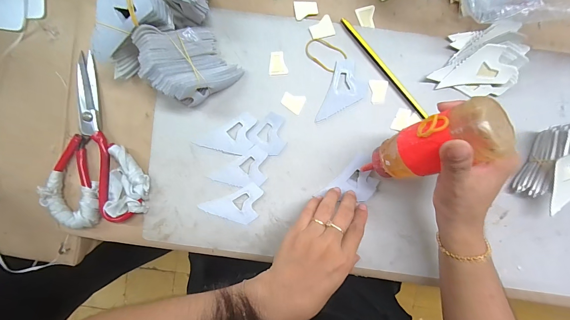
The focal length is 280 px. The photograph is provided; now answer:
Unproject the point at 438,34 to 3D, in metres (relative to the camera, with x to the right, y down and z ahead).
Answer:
(0.189, -0.155, 0.341)

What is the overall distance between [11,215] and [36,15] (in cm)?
28.1

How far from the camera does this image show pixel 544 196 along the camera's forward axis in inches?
13.14

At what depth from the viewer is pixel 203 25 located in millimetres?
339

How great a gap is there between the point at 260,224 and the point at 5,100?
39.8cm

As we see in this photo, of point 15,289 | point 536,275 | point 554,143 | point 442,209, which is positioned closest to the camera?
point 442,209

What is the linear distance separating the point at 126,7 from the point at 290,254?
30.1 cm

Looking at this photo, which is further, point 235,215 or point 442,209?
point 235,215

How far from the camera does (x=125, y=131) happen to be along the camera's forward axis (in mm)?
353

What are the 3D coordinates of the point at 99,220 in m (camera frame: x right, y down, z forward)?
(-0.236, 0.076, 0.351)

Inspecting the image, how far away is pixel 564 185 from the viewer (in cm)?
31.2

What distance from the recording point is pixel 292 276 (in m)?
0.272

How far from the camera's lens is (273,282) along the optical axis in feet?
0.895

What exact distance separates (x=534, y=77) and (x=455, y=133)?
0.759 feet

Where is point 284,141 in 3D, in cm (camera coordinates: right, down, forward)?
(-0.1, -2.3, 35.1)

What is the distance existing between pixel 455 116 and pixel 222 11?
287 mm

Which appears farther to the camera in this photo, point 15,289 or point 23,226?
point 15,289

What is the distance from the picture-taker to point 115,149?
340 mm

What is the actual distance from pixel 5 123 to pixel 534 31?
0.711 meters

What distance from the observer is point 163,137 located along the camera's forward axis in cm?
35.3

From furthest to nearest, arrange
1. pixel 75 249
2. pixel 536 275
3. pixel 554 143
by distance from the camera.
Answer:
pixel 75 249 > pixel 536 275 > pixel 554 143

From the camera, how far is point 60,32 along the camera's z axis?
378 mm
